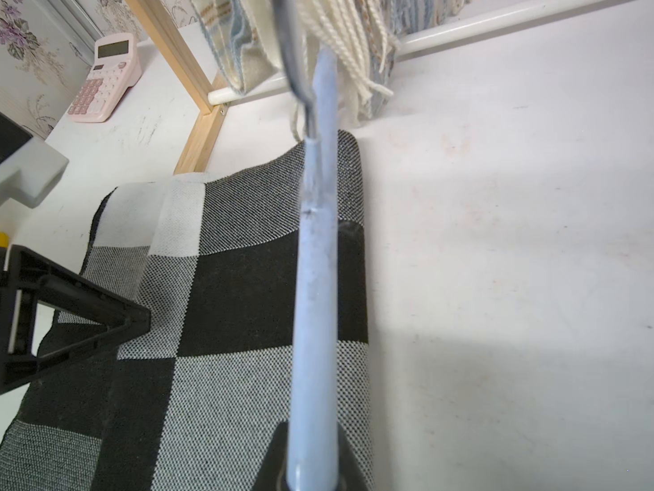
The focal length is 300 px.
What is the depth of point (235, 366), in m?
0.189
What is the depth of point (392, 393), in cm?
16.7
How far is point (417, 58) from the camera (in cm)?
27.6
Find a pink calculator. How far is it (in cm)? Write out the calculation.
Pixel: (117, 71)
Edges: (92, 121), (128, 33)
Apparent size = √((128 - 92)² + (121 - 33)²) = 95 px
Actual size ≈ 14.8 cm
Depth = focal length × actual size / apparent size = 300 × 14.8 / 95 = 46.7 cm
